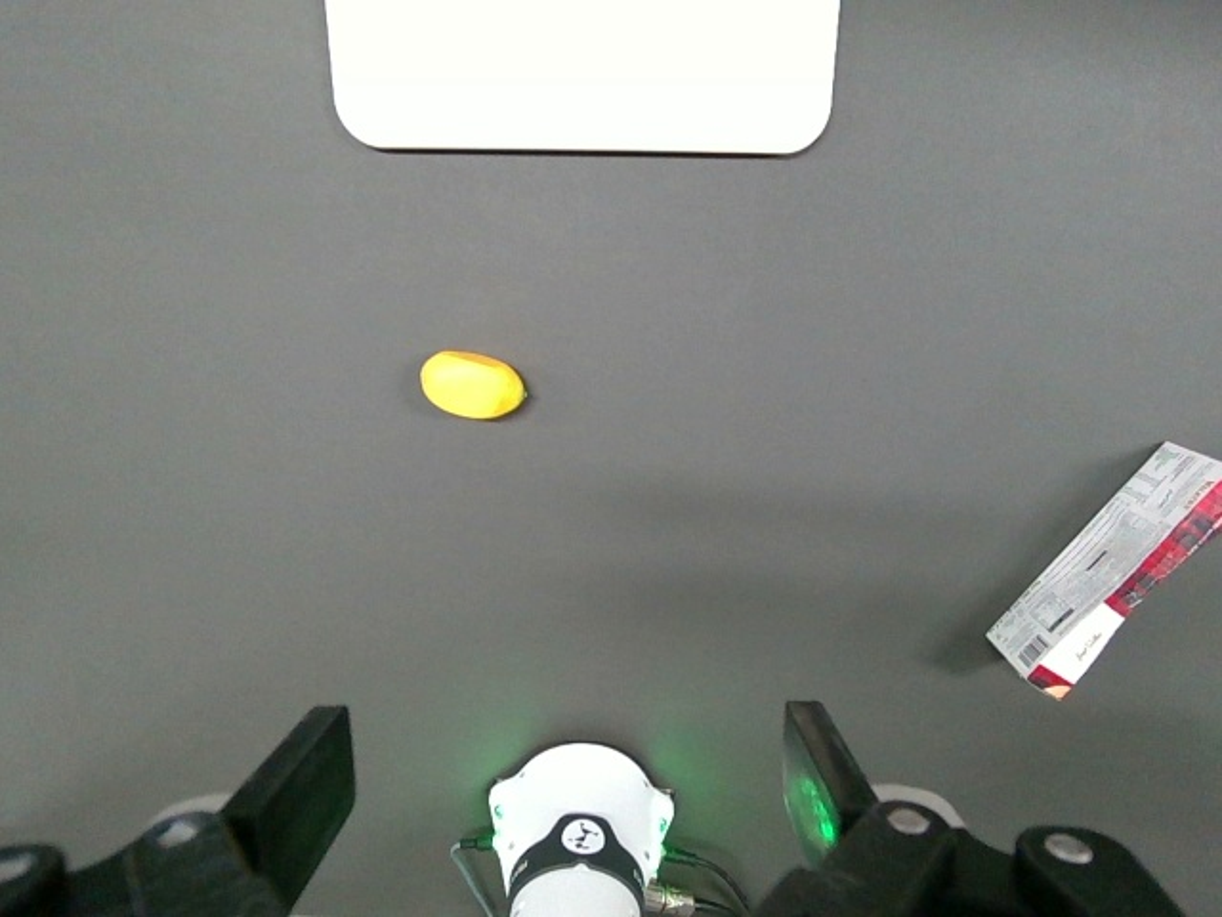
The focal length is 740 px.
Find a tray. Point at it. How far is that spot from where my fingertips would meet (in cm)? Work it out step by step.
Where the fingertips would meet: pixel (561, 706), depth ≈ 16.3 cm
Tray: pixel (583, 77), depth ≈ 54.0 cm
Forward = object depth − fingertip depth = 54.0 − 16.3 = 37.7 cm
Right of the fingertips ≈ -1.2 cm
Down from the fingertips ≈ -33.9 cm
Straight-line distance = √(forward² + right² + down²) = √(37.7² + (-1.2)² + (-33.9)²) = 50.7 cm
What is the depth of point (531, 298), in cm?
59.1
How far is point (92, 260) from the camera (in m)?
0.585
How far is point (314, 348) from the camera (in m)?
0.604
